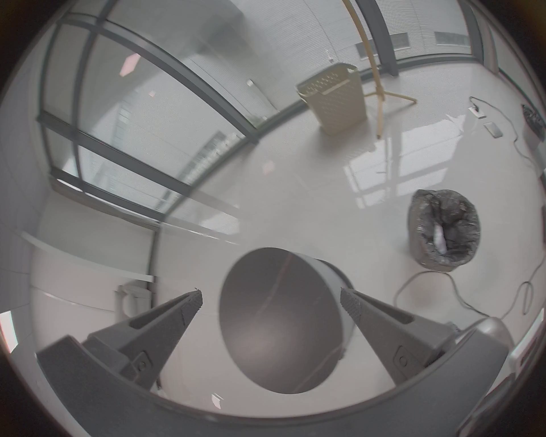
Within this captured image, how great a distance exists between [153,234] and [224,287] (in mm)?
3607

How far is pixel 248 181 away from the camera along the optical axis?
1.301 metres

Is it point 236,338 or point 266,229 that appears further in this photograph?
point 266,229

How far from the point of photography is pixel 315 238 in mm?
775

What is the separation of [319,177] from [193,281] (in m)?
1.545

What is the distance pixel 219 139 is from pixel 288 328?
1760 mm

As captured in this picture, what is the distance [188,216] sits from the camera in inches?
75.95

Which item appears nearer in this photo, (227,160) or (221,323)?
(221,323)

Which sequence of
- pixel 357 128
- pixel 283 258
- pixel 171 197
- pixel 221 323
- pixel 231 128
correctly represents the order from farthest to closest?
1. pixel 171 197
2. pixel 231 128
3. pixel 357 128
4. pixel 221 323
5. pixel 283 258

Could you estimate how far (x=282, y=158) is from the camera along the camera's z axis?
112.5cm

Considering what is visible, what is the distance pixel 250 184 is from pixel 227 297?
3.168 feet

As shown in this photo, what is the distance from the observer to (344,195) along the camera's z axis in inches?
29.26

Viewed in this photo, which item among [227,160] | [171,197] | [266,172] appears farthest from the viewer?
[171,197]

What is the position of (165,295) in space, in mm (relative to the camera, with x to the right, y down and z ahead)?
(-1611, 1155, 1785)

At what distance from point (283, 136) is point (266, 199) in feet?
2.007

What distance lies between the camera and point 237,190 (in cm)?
135.9

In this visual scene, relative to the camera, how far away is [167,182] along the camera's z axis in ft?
6.217

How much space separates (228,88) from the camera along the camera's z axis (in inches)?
39.31

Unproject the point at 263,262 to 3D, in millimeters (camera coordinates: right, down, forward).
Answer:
(-28, 144, 481)

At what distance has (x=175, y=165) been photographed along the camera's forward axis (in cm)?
172.5

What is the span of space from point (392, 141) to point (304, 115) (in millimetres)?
804

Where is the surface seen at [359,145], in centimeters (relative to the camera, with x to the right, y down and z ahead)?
(53.1, -44.8, 76.1)

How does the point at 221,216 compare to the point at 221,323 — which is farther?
the point at 221,216
